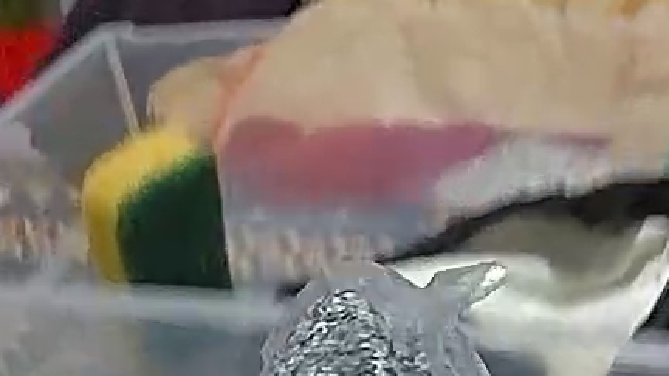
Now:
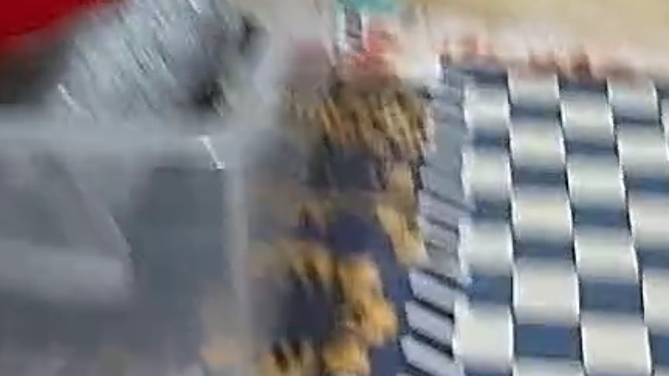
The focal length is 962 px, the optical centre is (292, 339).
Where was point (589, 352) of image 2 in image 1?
out of view
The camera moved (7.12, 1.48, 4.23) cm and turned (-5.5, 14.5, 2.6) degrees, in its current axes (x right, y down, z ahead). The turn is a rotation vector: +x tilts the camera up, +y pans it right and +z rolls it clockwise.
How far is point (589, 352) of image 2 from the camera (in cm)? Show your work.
In image 1: out of view, so can't triangulate
Estimated depth: about 19.7 cm
